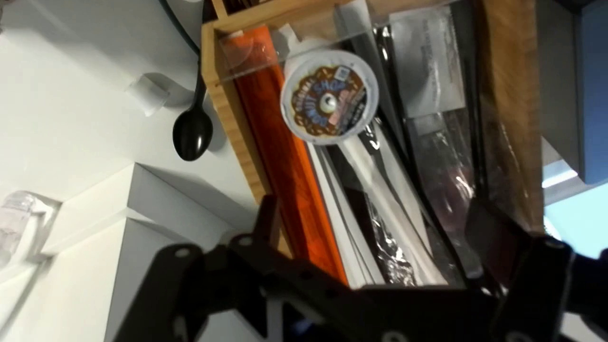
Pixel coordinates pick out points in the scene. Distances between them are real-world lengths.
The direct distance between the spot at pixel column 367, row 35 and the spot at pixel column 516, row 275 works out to 16 cm.
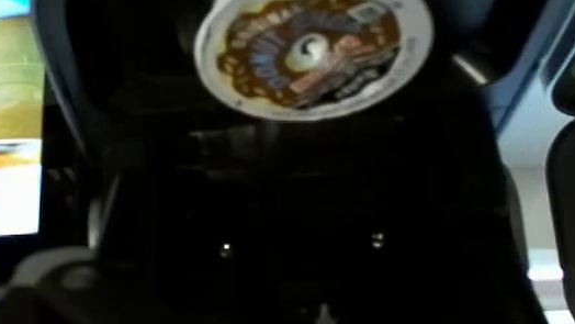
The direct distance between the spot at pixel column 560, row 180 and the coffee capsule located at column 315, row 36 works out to 26 cm.
